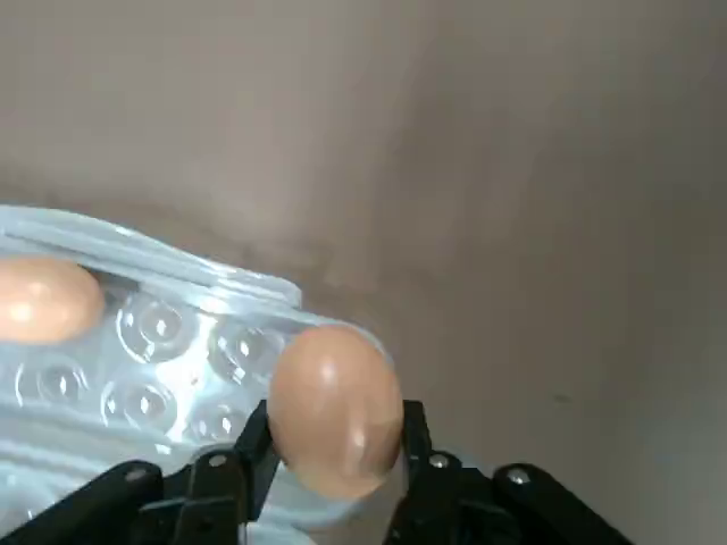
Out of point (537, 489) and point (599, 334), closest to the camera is point (537, 489).
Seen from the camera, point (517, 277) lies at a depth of 24.4 centimetres.
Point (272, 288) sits 22.6 centimetres from the camera.
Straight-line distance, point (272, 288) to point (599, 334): 18.3 centimetres.
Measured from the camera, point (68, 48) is 22.5 centimetres away.
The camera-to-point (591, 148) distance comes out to 23.6 centimetres.
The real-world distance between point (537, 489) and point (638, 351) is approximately 19.5 centimetres.
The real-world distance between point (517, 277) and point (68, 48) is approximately 26.6 centimetres.
